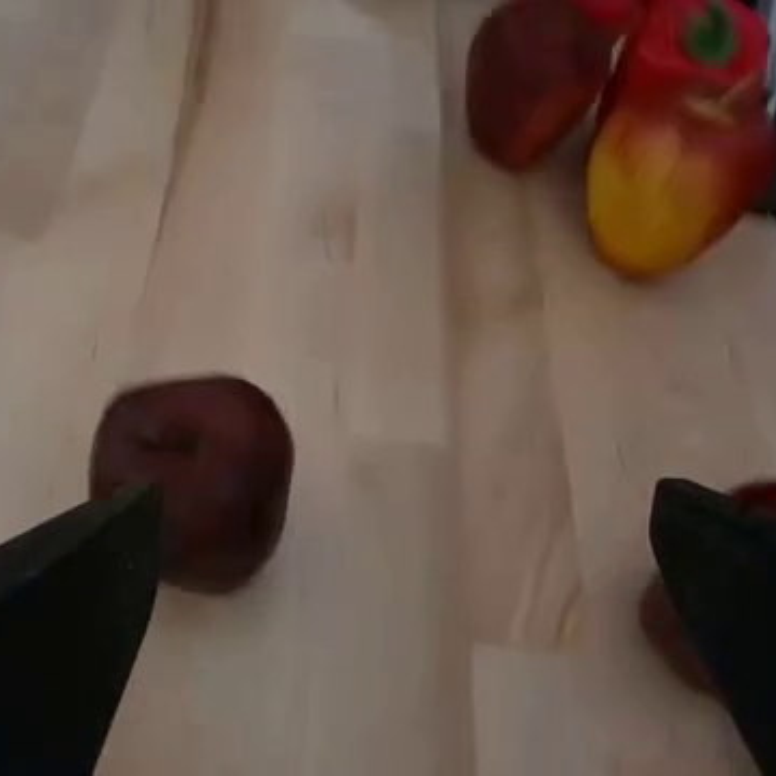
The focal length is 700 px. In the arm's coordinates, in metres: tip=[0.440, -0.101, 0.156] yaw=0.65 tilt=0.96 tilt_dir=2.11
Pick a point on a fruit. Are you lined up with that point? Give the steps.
Fruit: at (192, 434)
Going straight down, the gripper lands at: (321, 704)
Gap right in the image: about -0.046 m
Gap up in the image: about 0.057 m
Image right, in the arm's axes = (cos(yaw), sin(yaw)) = (cos(0.65), sin(0.65)) = (0.796, 0.605)
Image up, in the arm's axes = (-sin(yaw), cos(yaw)) = (-0.605, 0.796)
Move = gap right * image right + gap up * image up = -0.046 * (0.796, 0.605) + 0.057 * (-0.605, 0.796) = (-0.071, 0.018) m
New position = tip + move = (0.440, -0.101) + (-0.071, 0.018) = (0.369, -0.083) m
Distance to move = sqrt((-0.071)^2 + 0.018^2) = 0.073 m
Lined up (within 0.02 m)? 0.073 >= 0.02, so no
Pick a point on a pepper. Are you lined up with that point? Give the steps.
Pepper: at (686, 143)
Going straight down, the gripper lands at: (321, 704)
Gap right in the image: about 0.136 m
Gap up in the image: about 0.203 m
Image right, in the arm's axes = (cos(yaw), sin(yaw)) = (cos(0.65), sin(0.65)) = (0.796, 0.605)
Image up, in the arm's axes = (-sin(yaw), cos(yaw)) = (-0.605, 0.796)
Move = gap right * image right + gap up * image up = 0.136 * (0.796, 0.605) + 0.203 * (-0.605, 0.796) = (-0.015, 0.244) m
New position = tip + move = (0.440, -0.101) + (-0.015, 0.244) = (0.425, 0.143) m
Distance to move = sqrt((-0.015)^2 + 0.244^2) = 0.244 m
Lined up (within 0.02 m)? 0.244 >= 0.02, so no
